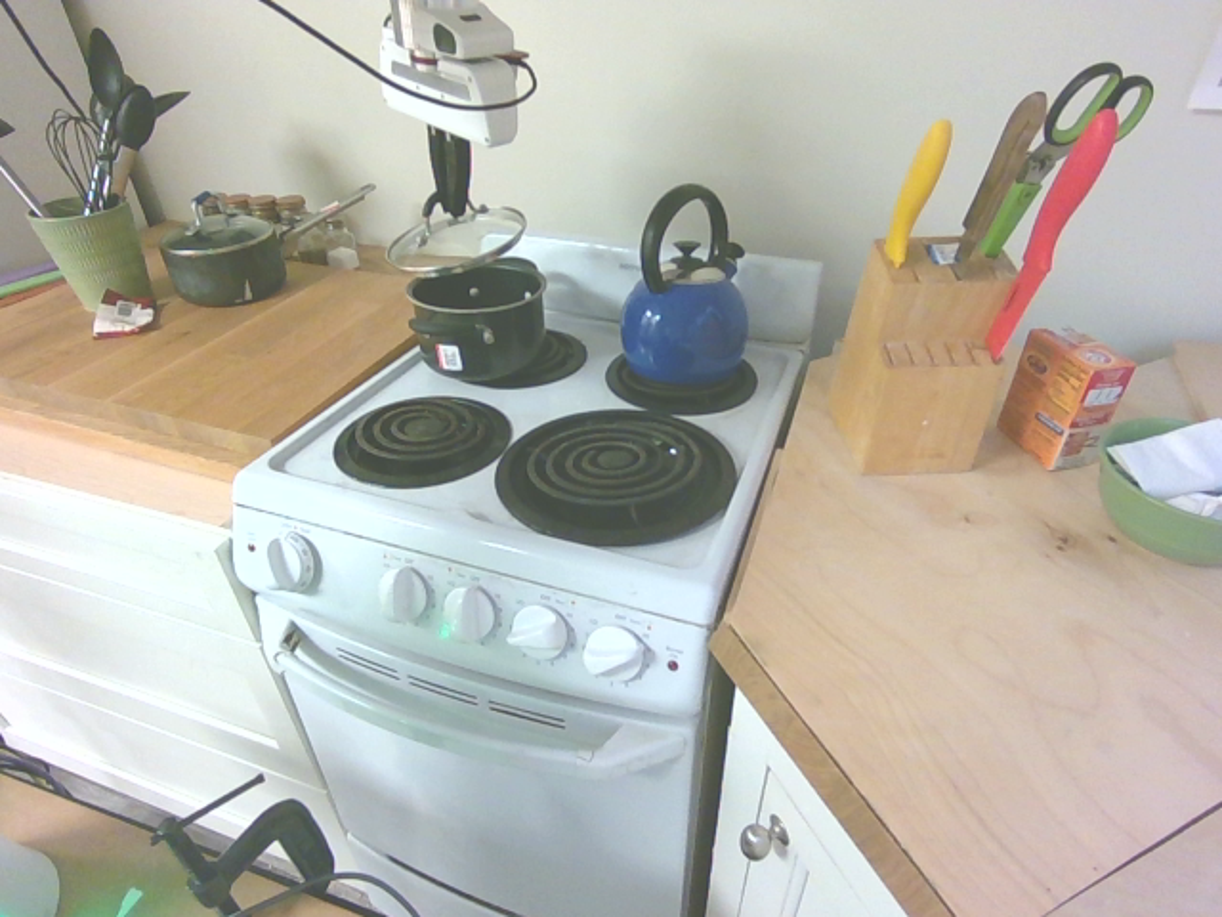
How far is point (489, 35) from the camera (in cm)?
68.0
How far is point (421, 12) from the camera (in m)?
0.680
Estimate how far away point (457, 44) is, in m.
0.670
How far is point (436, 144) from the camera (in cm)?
79.8
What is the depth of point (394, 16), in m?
0.701
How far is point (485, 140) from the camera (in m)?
0.721
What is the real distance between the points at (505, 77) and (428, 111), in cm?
11.3
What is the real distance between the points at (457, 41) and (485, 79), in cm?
3.9
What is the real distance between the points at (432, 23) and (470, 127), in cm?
9.2
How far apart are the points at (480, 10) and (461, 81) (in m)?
0.066
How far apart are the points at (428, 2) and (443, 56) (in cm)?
4.4
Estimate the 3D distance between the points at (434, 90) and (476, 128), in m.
0.073
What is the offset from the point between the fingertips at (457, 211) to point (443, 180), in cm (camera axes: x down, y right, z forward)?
-2.5, -0.9, -2.8
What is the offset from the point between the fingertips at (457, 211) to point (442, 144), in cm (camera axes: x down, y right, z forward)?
-5.3, -0.5, -5.4
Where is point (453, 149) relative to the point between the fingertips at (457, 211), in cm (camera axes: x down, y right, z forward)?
-4.4, 0.9, -6.3
